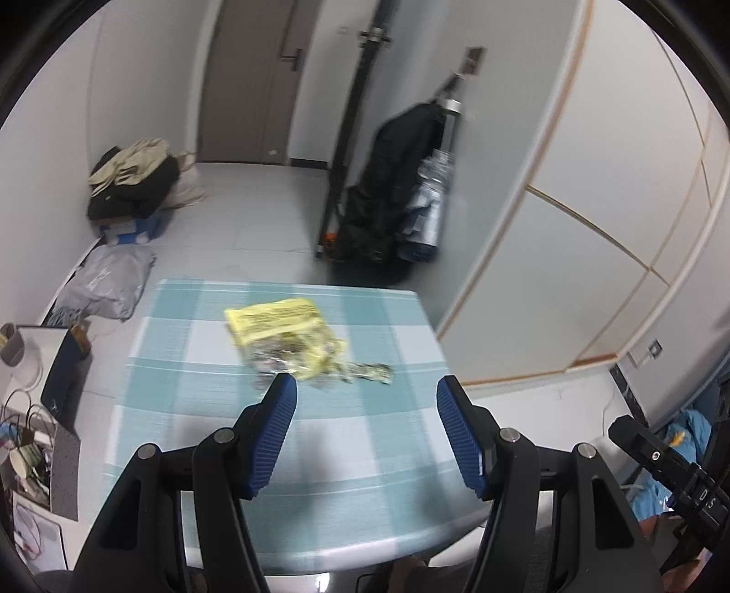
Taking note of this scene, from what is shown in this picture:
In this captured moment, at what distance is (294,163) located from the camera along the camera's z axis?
220.4cm

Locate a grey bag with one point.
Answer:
(110,283)

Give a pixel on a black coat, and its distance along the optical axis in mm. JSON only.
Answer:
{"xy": [393, 183], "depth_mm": 496}

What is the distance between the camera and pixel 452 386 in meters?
0.103

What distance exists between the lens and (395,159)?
0.462m

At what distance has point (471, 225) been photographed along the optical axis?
439 millimetres

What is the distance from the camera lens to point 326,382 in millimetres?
330

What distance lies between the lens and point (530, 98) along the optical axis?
266mm

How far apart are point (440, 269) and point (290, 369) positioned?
0.353 meters

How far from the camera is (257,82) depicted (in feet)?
5.234

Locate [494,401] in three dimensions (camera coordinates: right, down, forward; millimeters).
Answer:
(466, 322, 889)

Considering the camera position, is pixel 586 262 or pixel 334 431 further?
pixel 586 262

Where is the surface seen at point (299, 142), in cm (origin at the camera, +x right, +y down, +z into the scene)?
(-55.6, -146.2, 208.4)

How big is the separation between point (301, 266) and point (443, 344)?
30.93 inches

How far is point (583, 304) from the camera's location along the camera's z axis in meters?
0.603

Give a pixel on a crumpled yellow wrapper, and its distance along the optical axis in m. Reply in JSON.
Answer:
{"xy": [283, 335], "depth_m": 0.329}

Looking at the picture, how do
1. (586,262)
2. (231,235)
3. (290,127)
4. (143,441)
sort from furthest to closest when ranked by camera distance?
1. (290,127)
2. (231,235)
3. (586,262)
4. (143,441)

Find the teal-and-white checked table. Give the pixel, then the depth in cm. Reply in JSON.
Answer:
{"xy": [192, 402], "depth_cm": 26.1}

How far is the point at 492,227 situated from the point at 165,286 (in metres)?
0.519

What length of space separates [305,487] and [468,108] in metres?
0.650

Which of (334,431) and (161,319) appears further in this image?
(161,319)
